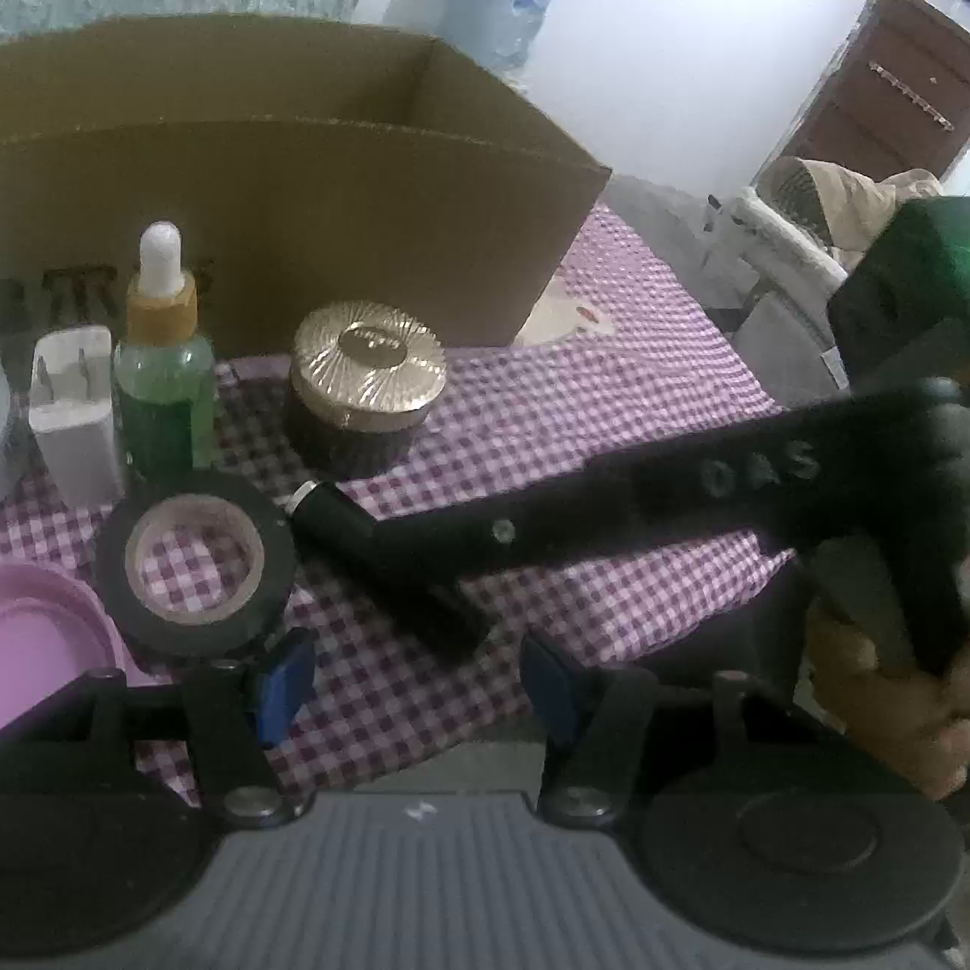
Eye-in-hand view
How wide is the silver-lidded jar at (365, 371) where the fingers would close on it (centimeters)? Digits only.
5.1

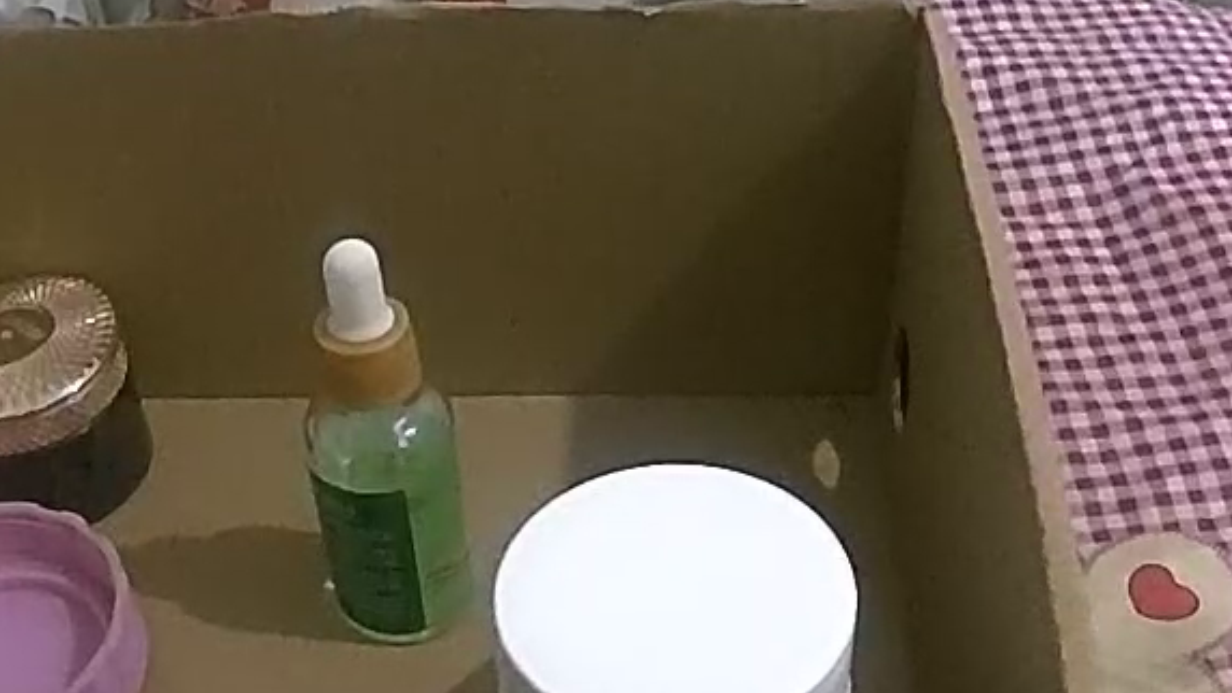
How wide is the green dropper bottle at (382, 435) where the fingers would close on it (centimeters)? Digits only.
3.0

